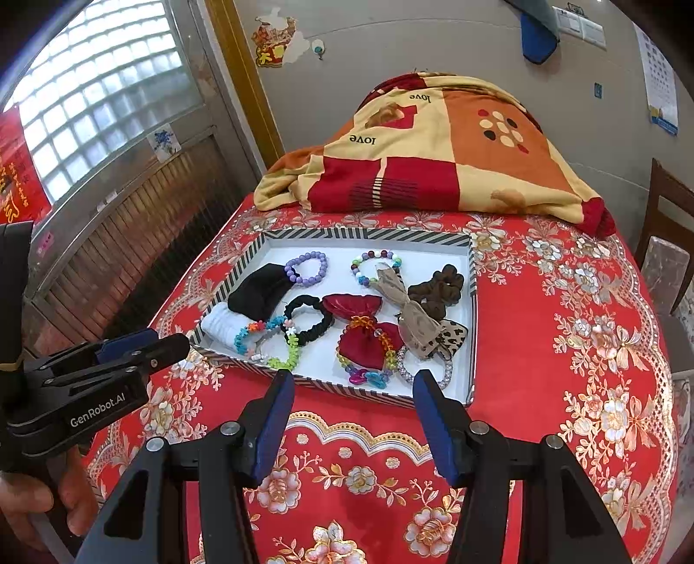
Of the point at (410, 431) and the point at (325, 372), the one nearer the lens is the point at (410, 431).
The estimated depth of the point at (320, 133) from the camera is 73 cm.
The point at (346, 513) lies at a distance from the point at (410, 431) of about 10 cm.
Of the point at (346, 513) and the point at (240, 253), the more remote from the camera is the point at (240, 253).
The point at (241, 331) is at a depth of 29 cm.
The distance separating the point at (325, 372) and the point at (241, 331) is roughly 11 cm.
